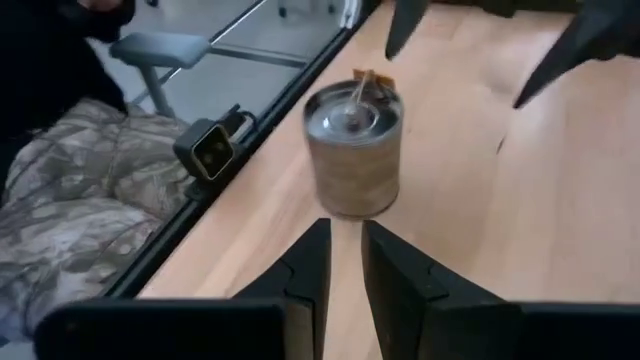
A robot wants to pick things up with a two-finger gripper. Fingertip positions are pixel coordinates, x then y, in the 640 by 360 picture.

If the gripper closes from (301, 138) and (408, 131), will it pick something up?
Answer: Yes

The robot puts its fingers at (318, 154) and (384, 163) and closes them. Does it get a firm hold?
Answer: No

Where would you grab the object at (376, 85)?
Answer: [[299, 136], [410, 125]]

